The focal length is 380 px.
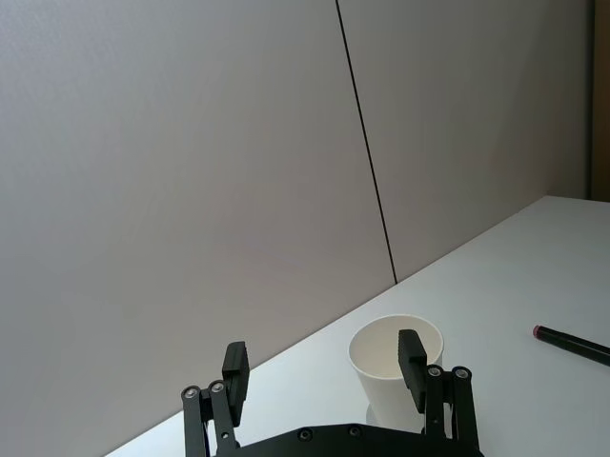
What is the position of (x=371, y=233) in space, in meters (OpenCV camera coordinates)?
(0.102, 0.017, 0.591)

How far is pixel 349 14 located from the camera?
49.9cm

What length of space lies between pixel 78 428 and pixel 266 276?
281mm

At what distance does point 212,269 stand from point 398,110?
14.14 inches

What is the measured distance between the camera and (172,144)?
0.43 metres

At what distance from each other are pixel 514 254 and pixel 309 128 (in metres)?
0.41

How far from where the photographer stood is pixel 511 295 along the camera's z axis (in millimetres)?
532

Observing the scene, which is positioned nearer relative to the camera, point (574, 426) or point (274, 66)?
point (574, 426)

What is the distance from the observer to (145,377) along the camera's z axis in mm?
462

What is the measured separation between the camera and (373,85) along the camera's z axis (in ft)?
1.77

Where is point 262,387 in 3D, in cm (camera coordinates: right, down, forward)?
(-5.7, 21.4, 48.6)

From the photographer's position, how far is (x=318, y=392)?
456 mm

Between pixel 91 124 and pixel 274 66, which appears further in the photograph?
pixel 274 66

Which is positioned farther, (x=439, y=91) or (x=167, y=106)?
(x=439, y=91)

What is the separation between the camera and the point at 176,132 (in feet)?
1.40

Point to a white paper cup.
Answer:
(381,376)

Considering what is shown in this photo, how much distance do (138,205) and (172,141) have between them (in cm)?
8.2

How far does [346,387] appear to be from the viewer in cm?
45.3
